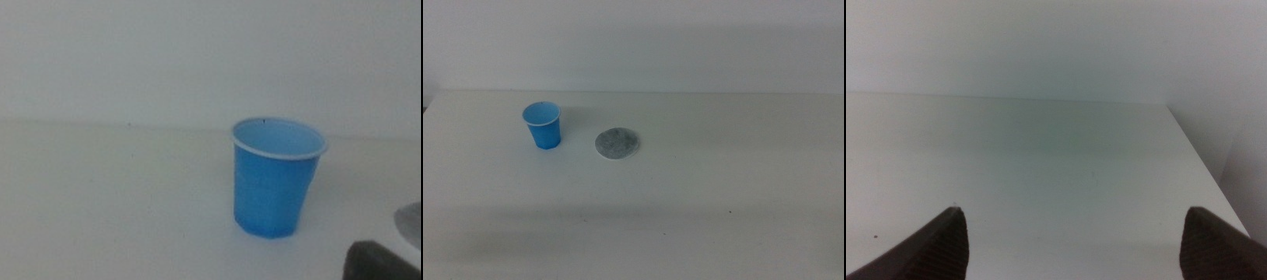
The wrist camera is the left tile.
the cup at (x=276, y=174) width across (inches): 2.3
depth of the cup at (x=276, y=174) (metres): 0.441
